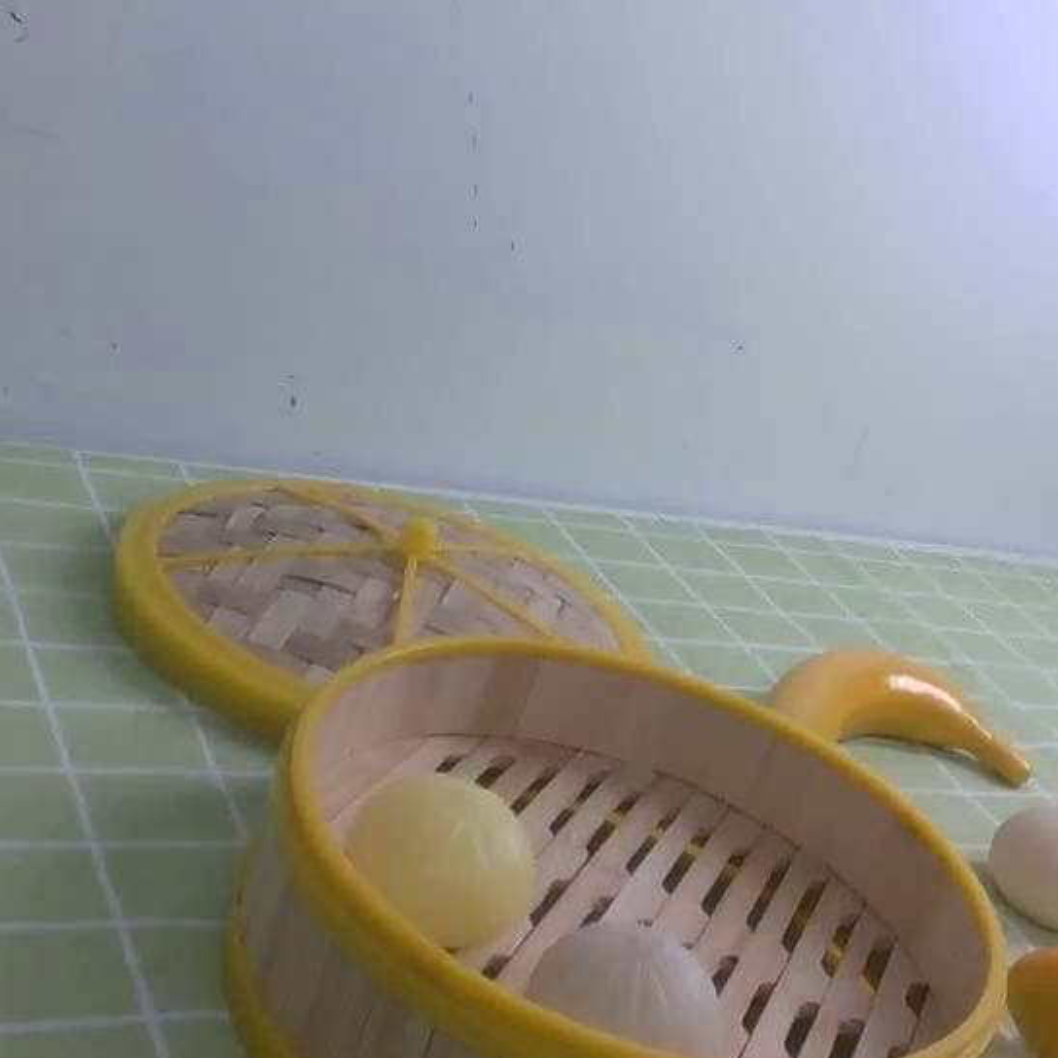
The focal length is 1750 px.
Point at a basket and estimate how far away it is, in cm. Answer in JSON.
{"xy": [279, 874], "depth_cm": 46.9}
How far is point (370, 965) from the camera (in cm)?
43.4
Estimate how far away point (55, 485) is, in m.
0.754
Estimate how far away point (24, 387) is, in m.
0.774
